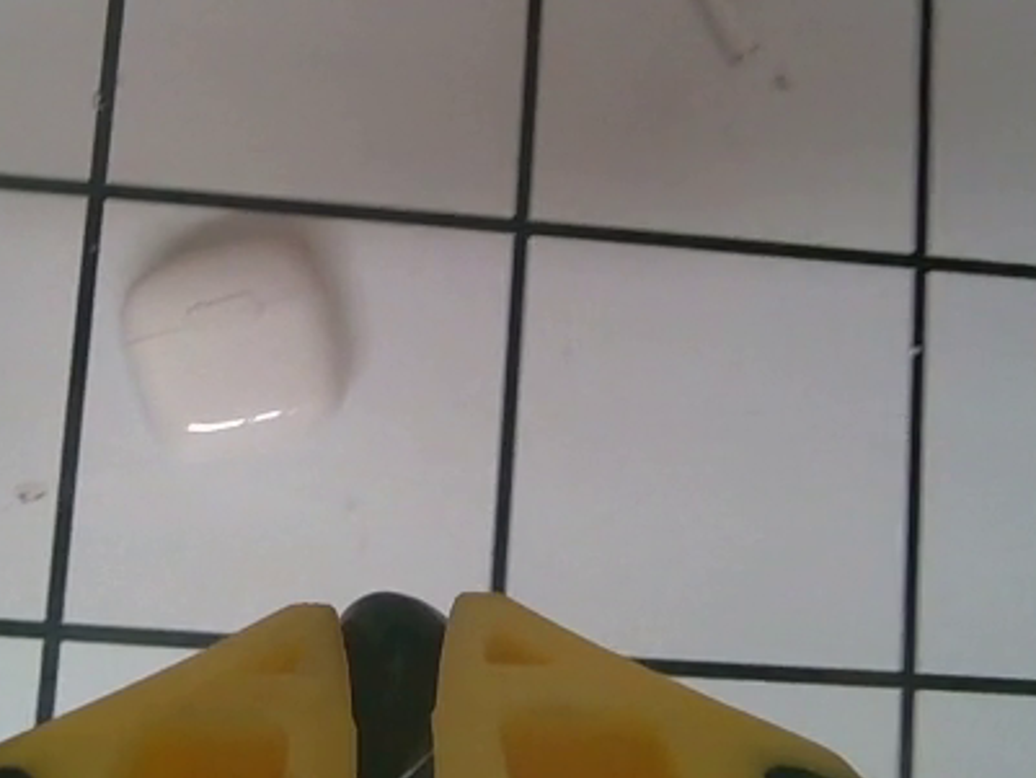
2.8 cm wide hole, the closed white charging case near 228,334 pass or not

no

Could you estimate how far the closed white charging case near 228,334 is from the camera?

22.1 cm

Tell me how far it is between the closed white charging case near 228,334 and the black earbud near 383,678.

13.7 cm

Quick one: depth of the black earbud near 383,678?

8.9 cm

